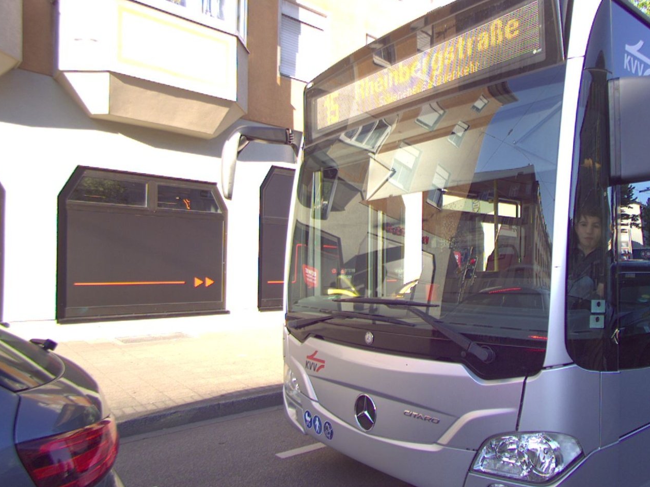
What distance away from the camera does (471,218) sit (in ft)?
11.7

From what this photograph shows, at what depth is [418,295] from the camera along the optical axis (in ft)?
10.8

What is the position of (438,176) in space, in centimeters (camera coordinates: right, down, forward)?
(68, -39, 305)

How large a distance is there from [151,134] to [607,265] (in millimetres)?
8325

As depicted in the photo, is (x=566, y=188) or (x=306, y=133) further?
(x=306, y=133)

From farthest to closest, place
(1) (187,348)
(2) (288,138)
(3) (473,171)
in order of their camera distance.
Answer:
1. (1) (187,348)
2. (2) (288,138)
3. (3) (473,171)

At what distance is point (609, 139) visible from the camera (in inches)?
89.4

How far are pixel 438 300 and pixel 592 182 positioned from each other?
1084mm

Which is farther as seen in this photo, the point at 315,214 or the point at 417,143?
the point at 315,214

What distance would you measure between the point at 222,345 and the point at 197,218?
2713 millimetres

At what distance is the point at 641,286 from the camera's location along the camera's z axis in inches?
99.9

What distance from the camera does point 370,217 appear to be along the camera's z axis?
4.73 meters

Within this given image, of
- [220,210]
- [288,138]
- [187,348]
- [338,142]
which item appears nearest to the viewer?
[338,142]

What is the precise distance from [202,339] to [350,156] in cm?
573

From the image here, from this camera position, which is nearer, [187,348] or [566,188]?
[566,188]

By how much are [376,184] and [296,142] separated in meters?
1.04

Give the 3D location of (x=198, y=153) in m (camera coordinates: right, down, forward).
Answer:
(-2.34, -1.61, 9.82)

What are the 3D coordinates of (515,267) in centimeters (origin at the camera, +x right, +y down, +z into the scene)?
(97, 12, 254)

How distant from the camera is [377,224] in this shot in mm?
4836

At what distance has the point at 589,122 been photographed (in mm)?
2478

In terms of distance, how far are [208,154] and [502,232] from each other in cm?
688

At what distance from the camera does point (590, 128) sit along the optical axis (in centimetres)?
216

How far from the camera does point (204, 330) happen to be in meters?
9.54
